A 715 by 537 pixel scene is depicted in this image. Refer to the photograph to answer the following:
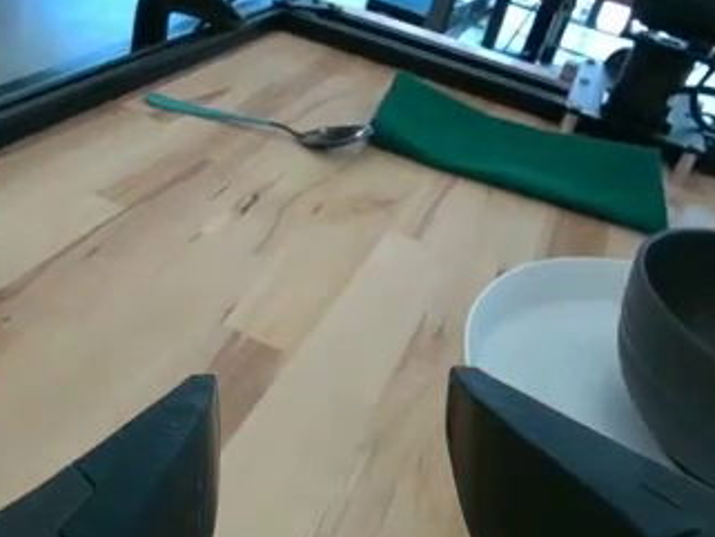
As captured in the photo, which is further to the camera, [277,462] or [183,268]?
[183,268]

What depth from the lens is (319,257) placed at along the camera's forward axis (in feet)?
1.35

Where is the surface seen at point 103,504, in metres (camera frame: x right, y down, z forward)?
(-0.023, 0.022, 0.063)

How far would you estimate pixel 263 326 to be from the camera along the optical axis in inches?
13.64

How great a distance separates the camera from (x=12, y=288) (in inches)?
12.44

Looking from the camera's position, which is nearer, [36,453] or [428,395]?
[36,453]

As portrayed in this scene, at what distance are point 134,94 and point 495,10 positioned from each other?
269.8 centimetres

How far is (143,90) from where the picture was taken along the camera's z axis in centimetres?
54.2

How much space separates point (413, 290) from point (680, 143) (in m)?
0.40

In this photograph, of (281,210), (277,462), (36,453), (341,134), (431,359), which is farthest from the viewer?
(341,134)

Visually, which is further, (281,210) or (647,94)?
(647,94)

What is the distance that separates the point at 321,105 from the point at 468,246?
0.21m

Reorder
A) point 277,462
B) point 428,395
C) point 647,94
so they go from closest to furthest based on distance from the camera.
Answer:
1. point 277,462
2. point 428,395
3. point 647,94

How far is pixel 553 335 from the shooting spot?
401 mm

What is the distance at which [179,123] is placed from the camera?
50.9cm

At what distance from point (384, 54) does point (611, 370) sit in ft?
1.52

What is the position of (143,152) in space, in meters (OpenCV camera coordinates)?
(-0.140, -0.076, 0.459)

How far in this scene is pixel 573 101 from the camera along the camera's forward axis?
71.5 centimetres

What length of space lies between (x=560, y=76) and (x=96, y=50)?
261.5 centimetres

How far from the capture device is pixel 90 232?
0.37 m

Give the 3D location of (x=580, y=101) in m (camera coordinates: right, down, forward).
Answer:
(0.207, -0.158, 0.717)

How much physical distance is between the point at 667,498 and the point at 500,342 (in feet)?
1.01

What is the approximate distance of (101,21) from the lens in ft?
10.73
